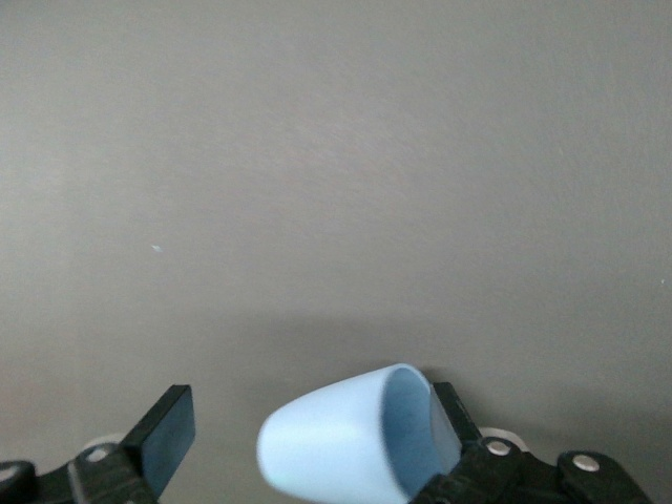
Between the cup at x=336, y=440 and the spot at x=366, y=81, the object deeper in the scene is the spot at x=366, y=81.
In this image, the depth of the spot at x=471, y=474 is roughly four inches.
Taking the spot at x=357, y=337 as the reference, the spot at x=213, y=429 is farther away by three inches.
